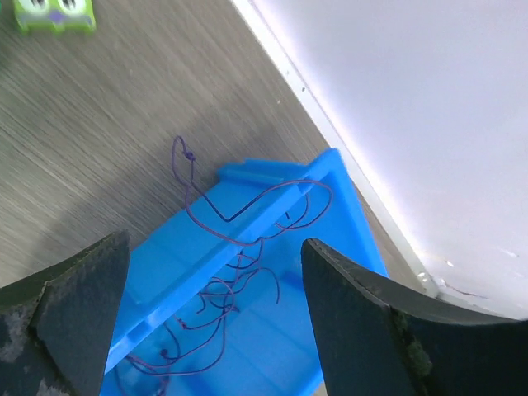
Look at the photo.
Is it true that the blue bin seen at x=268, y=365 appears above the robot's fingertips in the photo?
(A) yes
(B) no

B

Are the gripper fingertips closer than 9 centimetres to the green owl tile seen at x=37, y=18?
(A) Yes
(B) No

B

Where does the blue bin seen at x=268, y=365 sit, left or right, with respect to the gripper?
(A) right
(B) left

A

